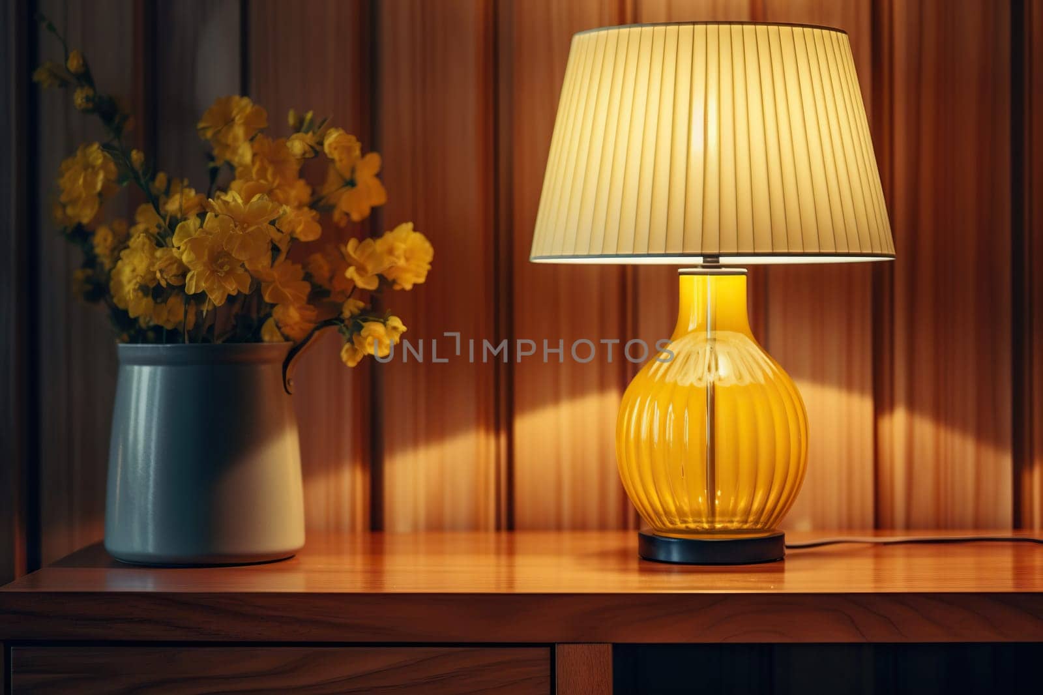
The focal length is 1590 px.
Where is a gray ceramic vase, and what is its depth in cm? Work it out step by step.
Position in the image: (203, 456)
Endpoints: (203, 345), (203, 562)
Apparent span = 562 - 345 = 217 px
Actual span ~ 20.3 cm
Distance = focal length * actual span / apparent span = 1590 * 20.3 / 217 = 148.7 cm
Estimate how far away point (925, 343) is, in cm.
170.3
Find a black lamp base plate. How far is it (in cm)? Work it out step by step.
Position in the image: (712, 549)
Endpoints: (637, 549), (785, 550)
Apparent span = sqrt((785 - 637)**2 + (550 - 549)**2) = 148 px
Actual span ~ 13.6 cm
Distance = focal length * actual span / apparent span = 1590 * 13.6 / 148 = 146.1 cm
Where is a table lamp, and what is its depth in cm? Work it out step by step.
Position in the image: (714, 214)
Endpoints: (710, 22), (714, 561)
Apparent span = sqrt((714 - 710)**2 + (561 - 22)**2) = 539 px
Actual span ~ 47.7 cm
Distance = focal length * actual span / apparent span = 1590 * 47.7 / 539 = 140.7 cm
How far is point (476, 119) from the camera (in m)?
1.702
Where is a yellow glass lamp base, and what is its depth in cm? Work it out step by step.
Position in the image: (712, 431)
Endpoints: (712, 268), (712, 561)
Apparent span = 561 - 268 = 293 px
Actual span ~ 27.0 cm
Distance = focal length * actual span / apparent span = 1590 * 27.0 / 293 = 146.5 cm
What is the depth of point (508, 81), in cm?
170.6
